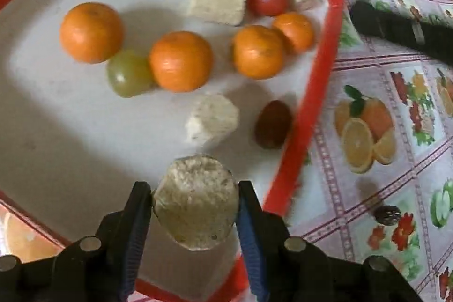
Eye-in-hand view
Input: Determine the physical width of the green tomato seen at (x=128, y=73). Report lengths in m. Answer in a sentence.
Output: Width-wise, the green tomato seen at (x=128, y=73) comes in at 0.022 meters.
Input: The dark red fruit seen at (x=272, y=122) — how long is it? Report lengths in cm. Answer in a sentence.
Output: A ruler laid along the dark red fruit seen at (x=272, y=122) would read about 3.2 centimeters.
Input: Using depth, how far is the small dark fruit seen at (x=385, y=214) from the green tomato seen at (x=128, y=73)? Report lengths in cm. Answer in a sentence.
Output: The small dark fruit seen at (x=385, y=214) and the green tomato seen at (x=128, y=73) sit about 22.0 centimeters from each other.
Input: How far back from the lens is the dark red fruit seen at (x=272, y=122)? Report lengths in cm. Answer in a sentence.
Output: From the viewpoint of this photo, the dark red fruit seen at (x=272, y=122) is 16.7 centimeters away.
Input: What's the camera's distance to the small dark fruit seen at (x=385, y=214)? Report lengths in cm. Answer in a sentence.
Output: The small dark fruit seen at (x=385, y=214) appears at a camera distance of 18.5 centimeters.
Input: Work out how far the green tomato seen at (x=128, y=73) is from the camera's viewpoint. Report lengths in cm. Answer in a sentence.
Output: The distance between the lens and the green tomato seen at (x=128, y=73) is 14.2 centimeters.
